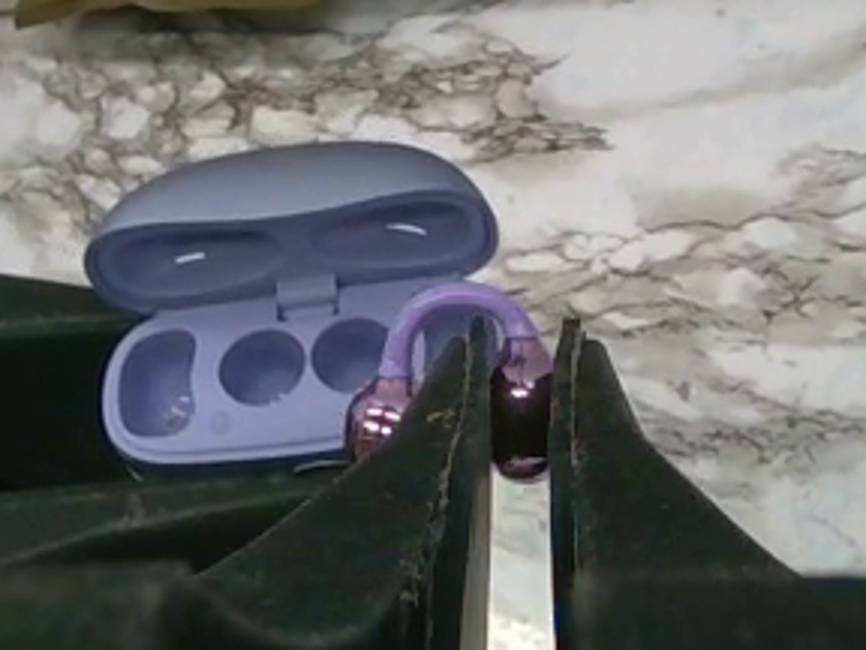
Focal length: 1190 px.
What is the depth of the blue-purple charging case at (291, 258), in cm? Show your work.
Real size ≈ 4.7 cm
Opposite edges: (279, 148), (315, 459)
Size in pixels = √((315 − 279)² + (459 − 148)²) = 313 px
Depth = focal length × real size / size in pixels = 1190 × 4.7 / 313 = 17.9 cm
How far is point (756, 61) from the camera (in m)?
0.51
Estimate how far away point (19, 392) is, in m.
0.20
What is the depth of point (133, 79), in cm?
61.0
